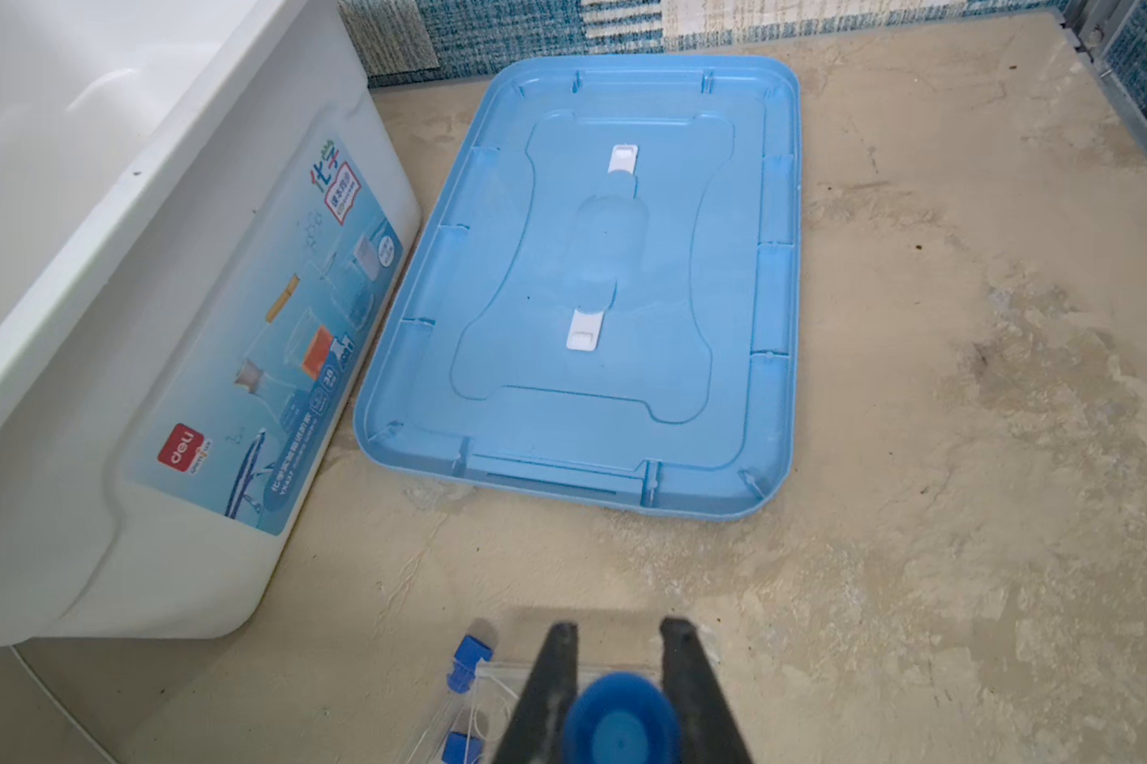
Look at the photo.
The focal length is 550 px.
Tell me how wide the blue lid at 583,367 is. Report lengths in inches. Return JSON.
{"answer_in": 9.9}
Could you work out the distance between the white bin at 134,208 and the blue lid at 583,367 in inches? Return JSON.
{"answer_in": 8.1}
